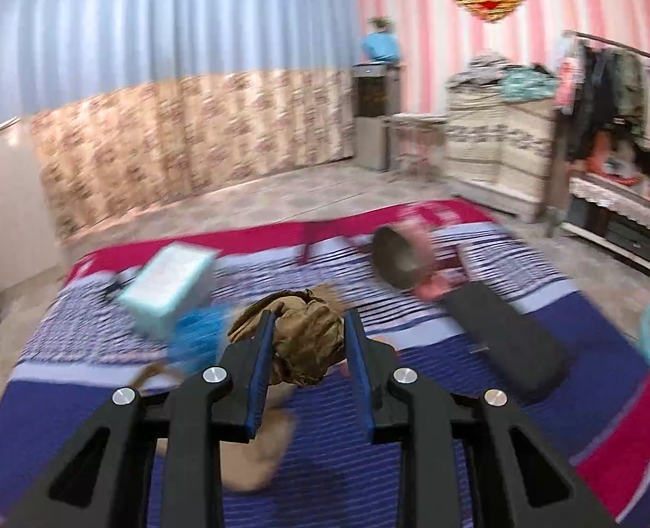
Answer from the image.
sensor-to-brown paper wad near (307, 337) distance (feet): 0.4
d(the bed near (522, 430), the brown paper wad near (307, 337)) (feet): 0.3
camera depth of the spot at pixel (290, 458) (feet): 0.6
